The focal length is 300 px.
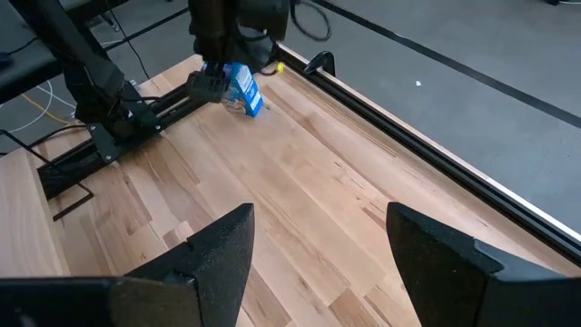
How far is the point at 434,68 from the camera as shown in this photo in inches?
76.24

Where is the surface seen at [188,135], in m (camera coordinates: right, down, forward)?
(-0.221, -0.059, 0.602)

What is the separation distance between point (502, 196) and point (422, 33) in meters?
2.119

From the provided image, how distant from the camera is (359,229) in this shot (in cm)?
44.4

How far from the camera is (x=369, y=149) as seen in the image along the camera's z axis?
52.4cm

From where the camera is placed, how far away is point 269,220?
0.472 metres

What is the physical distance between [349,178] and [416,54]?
1.889m

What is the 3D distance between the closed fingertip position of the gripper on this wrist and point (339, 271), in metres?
0.335

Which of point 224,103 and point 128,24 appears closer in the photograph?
point 224,103

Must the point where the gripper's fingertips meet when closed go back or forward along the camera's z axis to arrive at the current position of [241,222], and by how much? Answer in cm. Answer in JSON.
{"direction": "back", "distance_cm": 2.2}

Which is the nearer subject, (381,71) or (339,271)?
(339,271)

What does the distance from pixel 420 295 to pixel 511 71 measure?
7.459ft

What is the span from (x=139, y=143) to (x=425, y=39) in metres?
2.171

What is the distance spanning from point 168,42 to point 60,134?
2.145 m

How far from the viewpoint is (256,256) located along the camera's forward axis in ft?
1.446

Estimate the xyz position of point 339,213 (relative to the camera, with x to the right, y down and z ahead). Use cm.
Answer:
(6.8, 7.7, 46.3)

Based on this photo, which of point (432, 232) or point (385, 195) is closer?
point (432, 232)

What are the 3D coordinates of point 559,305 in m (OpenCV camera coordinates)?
(0.039, 0.021, 0.044)

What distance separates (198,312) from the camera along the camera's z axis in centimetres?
5.9

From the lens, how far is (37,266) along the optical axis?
0.311m

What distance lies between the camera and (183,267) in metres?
0.061

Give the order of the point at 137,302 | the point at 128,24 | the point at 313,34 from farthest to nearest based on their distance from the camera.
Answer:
the point at 128,24 > the point at 313,34 > the point at 137,302

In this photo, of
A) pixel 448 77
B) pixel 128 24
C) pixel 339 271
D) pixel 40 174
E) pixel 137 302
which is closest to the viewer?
pixel 137 302

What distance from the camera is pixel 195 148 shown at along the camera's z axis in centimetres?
58.0

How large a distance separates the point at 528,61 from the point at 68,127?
2.402m

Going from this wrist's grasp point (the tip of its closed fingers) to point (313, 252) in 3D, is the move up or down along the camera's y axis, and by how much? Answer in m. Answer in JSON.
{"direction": "down", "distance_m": 0.111}

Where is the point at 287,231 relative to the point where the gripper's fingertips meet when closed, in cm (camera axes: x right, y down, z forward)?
(-2.4, 8.4, 34.8)
